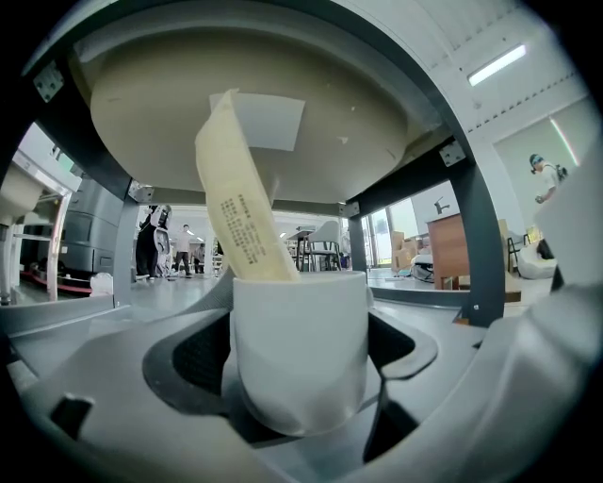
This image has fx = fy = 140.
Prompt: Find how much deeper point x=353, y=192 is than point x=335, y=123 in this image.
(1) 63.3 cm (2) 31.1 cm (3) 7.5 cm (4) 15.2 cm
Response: 4

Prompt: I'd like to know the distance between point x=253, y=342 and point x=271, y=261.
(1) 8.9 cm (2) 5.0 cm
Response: 2

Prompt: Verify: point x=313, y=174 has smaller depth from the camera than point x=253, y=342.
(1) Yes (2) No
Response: 2

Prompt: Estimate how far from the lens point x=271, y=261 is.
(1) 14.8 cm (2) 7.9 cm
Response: 2

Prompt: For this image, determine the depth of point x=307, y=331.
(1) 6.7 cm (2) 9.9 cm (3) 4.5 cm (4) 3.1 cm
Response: 1

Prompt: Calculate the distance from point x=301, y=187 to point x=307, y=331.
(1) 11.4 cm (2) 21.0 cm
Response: 2

